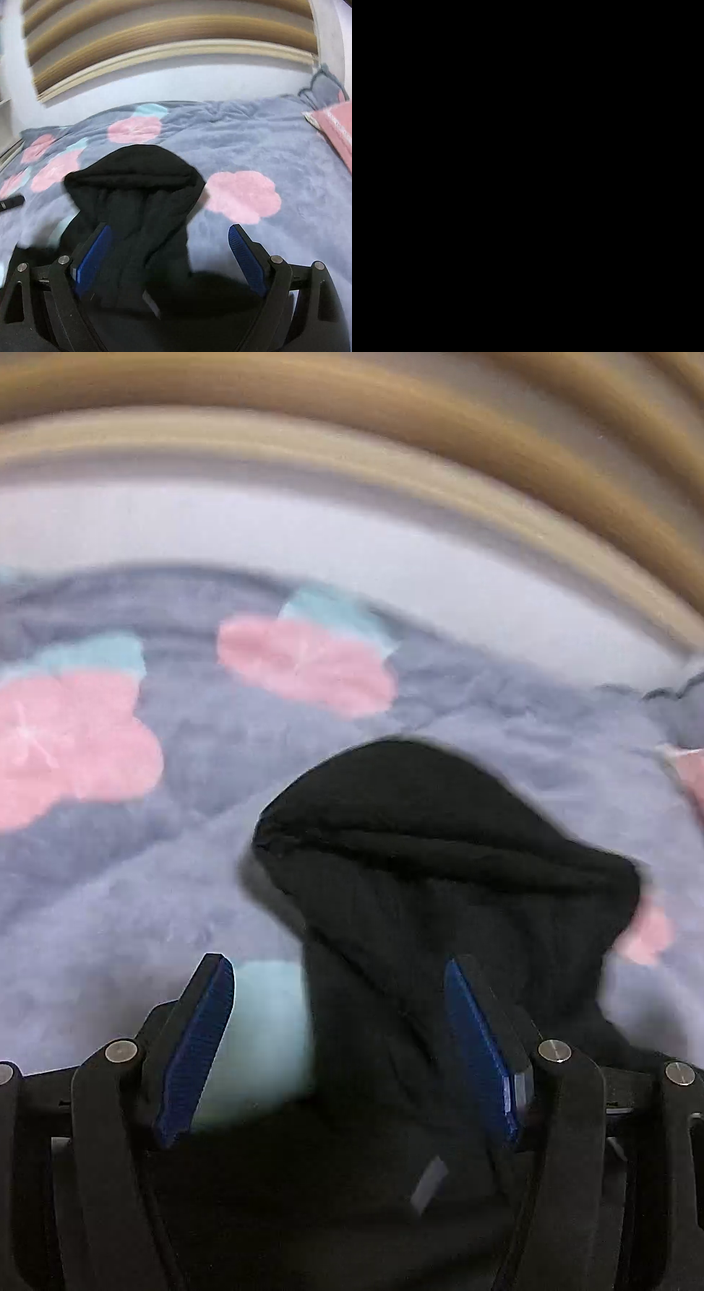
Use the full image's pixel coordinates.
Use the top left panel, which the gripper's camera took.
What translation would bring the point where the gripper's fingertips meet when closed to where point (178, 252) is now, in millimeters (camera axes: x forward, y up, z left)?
(85, -66, -6)

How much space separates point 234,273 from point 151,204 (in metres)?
0.175

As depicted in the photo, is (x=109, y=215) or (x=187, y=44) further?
(x=187, y=44)

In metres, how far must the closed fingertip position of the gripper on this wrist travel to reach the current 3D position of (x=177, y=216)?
0.121

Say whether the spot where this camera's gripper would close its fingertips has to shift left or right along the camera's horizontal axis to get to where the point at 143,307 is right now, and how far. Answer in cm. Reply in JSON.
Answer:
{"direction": "left", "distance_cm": 3.9}

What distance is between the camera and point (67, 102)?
0.651m

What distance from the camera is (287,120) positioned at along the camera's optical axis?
0.461 m

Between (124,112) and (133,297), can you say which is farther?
(124,112)

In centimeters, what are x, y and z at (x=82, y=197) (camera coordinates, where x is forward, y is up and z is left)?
(29.9, -4.3, 18.9)

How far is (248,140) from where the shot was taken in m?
0.424

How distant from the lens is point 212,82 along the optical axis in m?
0.591

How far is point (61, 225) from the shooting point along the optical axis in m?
0.295

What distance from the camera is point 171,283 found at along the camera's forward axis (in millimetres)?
183

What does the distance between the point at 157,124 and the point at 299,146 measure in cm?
46.0

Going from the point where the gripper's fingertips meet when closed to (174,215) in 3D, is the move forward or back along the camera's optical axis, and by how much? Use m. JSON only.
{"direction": "forward", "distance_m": 0.119}

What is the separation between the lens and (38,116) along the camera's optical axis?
69.2 centimetres

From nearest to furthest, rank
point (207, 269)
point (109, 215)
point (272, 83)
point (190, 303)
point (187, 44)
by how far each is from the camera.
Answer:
point (190, 303) → point (207, 269) → point (109, 215) → point (187, 44) → point (272, 83)

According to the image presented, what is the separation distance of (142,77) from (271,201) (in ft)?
2.097

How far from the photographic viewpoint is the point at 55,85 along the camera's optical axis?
0.560 metres

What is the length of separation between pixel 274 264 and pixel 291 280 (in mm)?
14

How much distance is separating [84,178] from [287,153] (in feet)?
1.593

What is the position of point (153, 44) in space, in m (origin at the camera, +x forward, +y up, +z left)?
(0.475, 0.496, 0.080)

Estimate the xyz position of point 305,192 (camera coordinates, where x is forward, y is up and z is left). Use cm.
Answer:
(26.8, -3.1, -26.9)

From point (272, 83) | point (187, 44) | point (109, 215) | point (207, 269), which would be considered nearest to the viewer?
point (207, 269)

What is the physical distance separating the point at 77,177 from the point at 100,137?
308mm

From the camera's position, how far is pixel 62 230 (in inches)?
11.17

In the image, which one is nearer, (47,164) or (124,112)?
(47,164)
